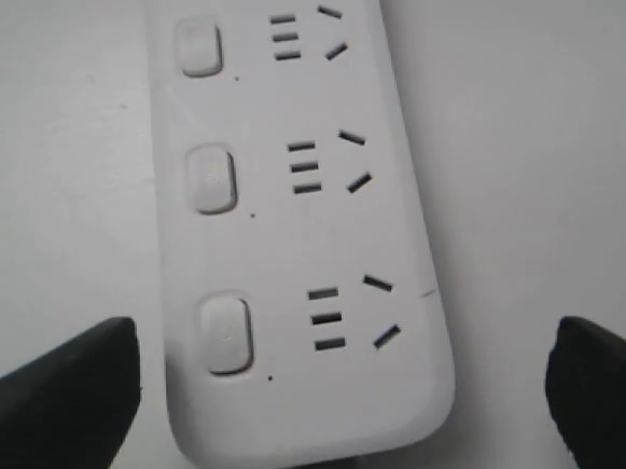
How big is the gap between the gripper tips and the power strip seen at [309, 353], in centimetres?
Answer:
The power strip seen at [309, 353] is 1 cm away.
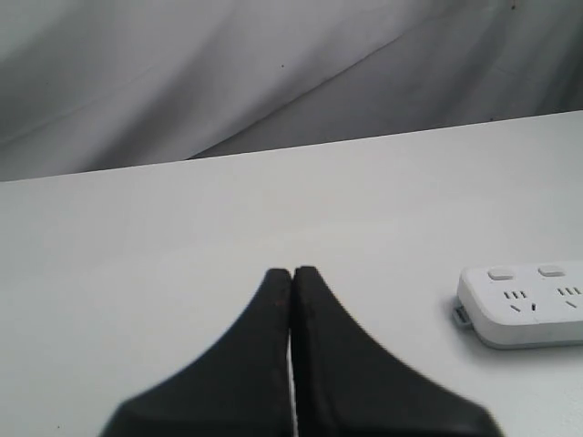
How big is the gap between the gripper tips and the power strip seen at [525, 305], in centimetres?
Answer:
The power strip seen at [525, 305] is 28 cm away.
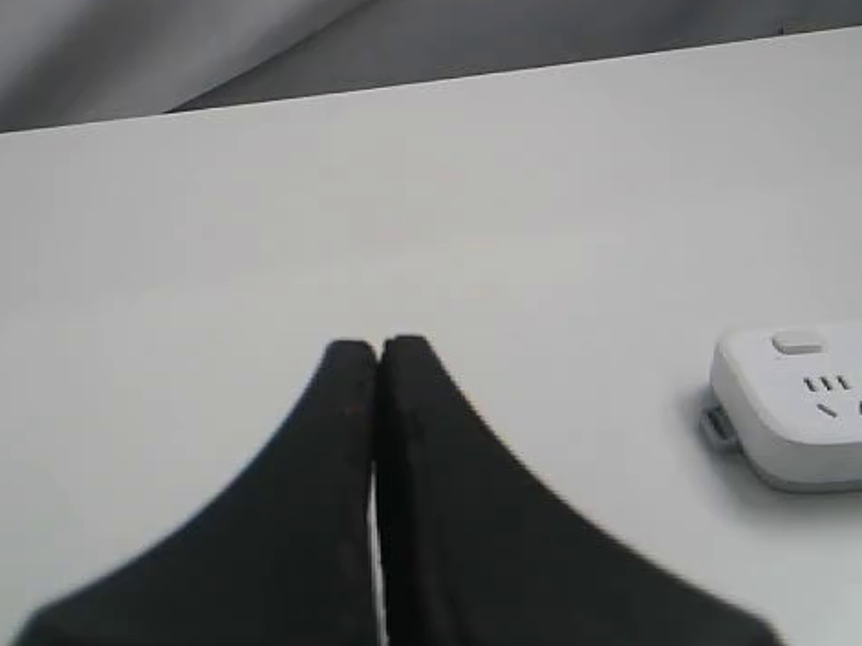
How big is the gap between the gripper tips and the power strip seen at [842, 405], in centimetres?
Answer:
The power strip seen at [842, 405] is 28 cm away.
